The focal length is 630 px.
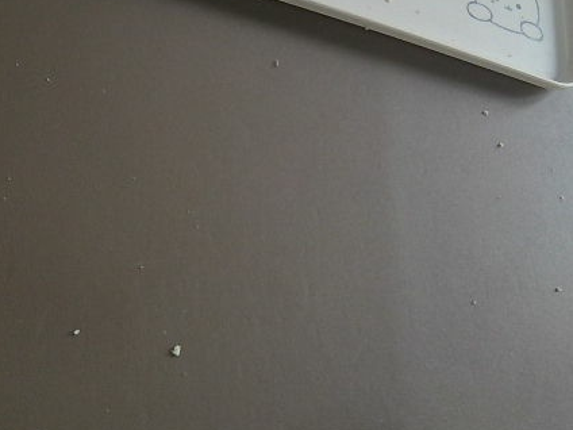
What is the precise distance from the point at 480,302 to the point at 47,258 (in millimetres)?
213

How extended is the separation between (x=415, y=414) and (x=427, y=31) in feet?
0.669

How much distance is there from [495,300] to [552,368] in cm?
4.9

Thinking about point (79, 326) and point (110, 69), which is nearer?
point (79, 326)

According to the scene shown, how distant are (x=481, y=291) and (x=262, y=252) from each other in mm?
125

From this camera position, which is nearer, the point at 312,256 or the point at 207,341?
the point at 207,341

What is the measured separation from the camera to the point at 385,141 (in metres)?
0.326

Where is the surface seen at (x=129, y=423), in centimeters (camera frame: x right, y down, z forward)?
(-6.1, 8.0, 24.5)

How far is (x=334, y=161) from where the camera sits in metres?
0.310

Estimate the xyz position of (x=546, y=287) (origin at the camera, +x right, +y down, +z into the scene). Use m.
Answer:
(0.144, 0.040, 0.353)

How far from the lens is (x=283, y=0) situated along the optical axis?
1.012ft

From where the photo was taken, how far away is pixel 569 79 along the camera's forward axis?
0.385m

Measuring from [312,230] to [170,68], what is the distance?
0.099 metres

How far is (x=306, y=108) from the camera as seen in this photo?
0.309 m

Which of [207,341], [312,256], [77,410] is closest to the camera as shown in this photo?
[77,410]

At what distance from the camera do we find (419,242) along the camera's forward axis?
0.322 metres

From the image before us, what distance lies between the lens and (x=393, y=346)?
0.303 m

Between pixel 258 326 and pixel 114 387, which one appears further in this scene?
pixel 258 326

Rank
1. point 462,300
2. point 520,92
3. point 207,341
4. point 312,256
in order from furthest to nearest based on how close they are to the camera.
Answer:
point 520,92 → point 462,300 → point 312,256 → point 207,341

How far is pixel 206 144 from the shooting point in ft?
0.925

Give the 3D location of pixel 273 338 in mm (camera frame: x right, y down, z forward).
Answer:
(-6, 54, 278)

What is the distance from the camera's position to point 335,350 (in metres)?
0.289

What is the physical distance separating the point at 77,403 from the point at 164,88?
0.136 m
